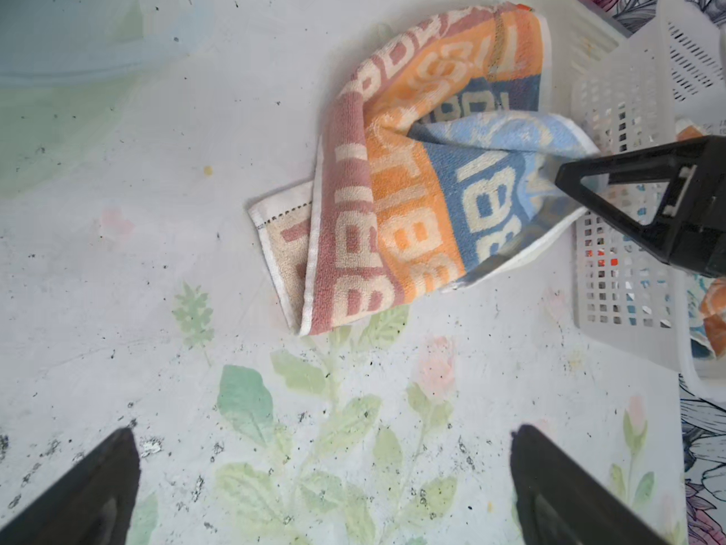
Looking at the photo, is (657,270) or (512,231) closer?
(512,231)

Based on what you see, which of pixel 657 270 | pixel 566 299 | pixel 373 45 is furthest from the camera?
pixel 566 299

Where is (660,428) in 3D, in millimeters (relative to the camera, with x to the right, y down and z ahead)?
(375, 181, 546)

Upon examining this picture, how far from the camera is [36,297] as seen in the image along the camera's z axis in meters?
0.179

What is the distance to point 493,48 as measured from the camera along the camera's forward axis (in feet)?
1.137

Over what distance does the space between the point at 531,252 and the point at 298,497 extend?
250mm

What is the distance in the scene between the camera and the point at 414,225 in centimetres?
28.1

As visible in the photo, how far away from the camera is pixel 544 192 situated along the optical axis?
0.325 metres

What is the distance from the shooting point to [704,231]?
0.219m

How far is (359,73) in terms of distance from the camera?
0.272 meters

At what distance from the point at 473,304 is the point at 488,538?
18.4cm

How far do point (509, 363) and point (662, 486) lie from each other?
327 mm

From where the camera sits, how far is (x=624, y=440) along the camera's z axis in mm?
492

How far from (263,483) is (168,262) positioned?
14.1cm

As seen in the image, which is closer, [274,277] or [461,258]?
[274,277]

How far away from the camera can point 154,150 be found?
209 mm

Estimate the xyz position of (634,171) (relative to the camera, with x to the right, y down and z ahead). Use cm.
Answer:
(18.6, -6.7, 27.8)

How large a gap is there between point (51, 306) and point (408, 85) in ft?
0.921

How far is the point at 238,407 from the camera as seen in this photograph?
0.236 metres

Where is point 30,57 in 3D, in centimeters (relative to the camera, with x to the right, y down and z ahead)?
(-17.5, -10.5, 17.5)

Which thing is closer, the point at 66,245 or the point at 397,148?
the point at 66,245

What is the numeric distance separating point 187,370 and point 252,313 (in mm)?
48

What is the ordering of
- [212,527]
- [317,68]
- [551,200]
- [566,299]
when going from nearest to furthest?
1. [212,527]
2. [317,68]
3. [551,200]
4. [566,299]
